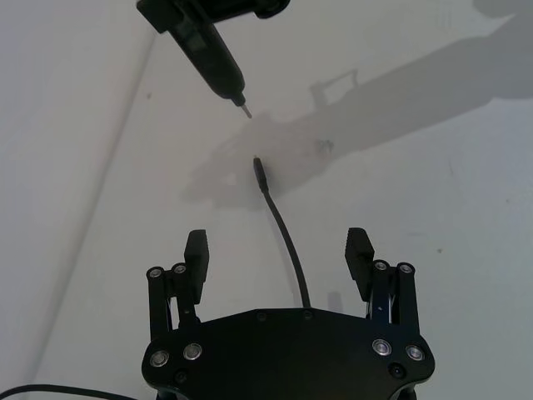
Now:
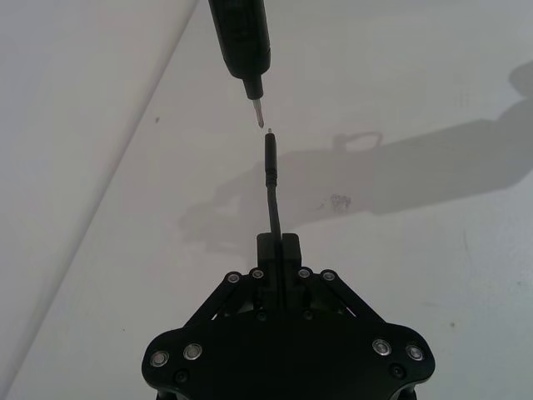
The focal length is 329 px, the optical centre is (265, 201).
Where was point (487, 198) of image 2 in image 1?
[474, 121]
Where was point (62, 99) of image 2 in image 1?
[53, 86]
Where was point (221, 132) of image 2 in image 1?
[207, 97]
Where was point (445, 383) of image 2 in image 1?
[432, 307]
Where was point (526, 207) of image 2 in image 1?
[516, 123]
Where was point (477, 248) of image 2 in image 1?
[464, 172]
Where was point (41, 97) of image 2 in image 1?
[31, 86]
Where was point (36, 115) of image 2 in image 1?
[28, 103]
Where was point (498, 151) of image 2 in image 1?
[485, 70]
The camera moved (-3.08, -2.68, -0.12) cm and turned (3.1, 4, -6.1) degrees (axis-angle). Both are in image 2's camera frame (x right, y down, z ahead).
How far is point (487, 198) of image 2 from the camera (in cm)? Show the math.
In image 1: (474, 121)
Lens distortion: small
Corrected for the turn = (474, 121) rotated by (-3.1, -4, 6.1) degrees = (447, 163)
Disparity in x = 447 − 487 = -40 px
Pixels from centre = 447 − 265 = 182 px
Depth = (focal length × move right − pixels from centre × move ahead) ÷ disparity = (329 × (-3.08) − 182 × (-0.12)) ÷ (-40) = (-1013.32 − (-21.84)) ÷ (-40) = -991.48 ÷ (-40) = 24.8 cm
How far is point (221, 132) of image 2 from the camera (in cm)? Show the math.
In image 1: (207, 97)
Lens distortion: small
Corrected for the turn = (207, 97) rotated by (-3.1, -4, 6.1) degrees = (195, 108)
Disparity in x = 195 − 221 = -26 px
Pixels from centre = 195 − 265 = -70 px
Depth = (focal length × move right − pixels from centre × move ahead) ÷ disparity = (329 × (-3.08) − (-70) × (-0.12)) ÷ (-26) = (-1013.32 − 8.4) ÷ (-26) = -1021.72 ÷ (-26) = 39.3 cm
